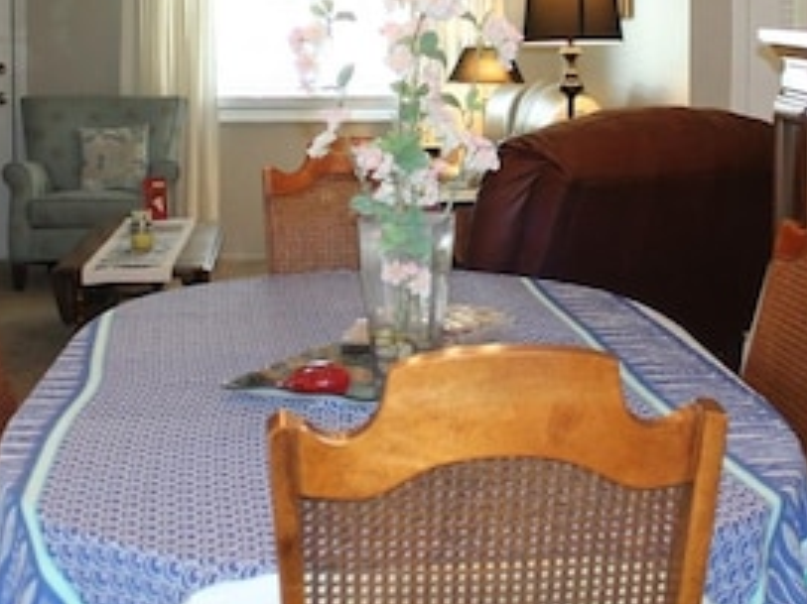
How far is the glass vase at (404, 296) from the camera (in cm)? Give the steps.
Opposite edges: (384, 204), (384, 367)
Real size ≈ 23.2 cm
Size in the image = 367 - 204 = 163 px
Focal length ≈ 1630 px
Distance from the camera = focal length · real size / size in the image = 1630 · 23.2 / 163 = 232.0 cm
